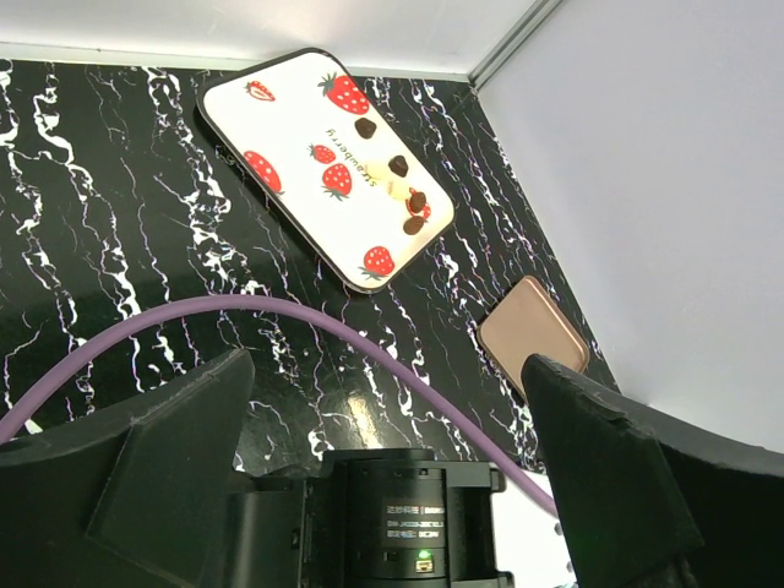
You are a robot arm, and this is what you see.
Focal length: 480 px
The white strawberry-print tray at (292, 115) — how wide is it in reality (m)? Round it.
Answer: About 0.35 m, judging by the image.
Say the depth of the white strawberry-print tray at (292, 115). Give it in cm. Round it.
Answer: Roughly 69 cm.
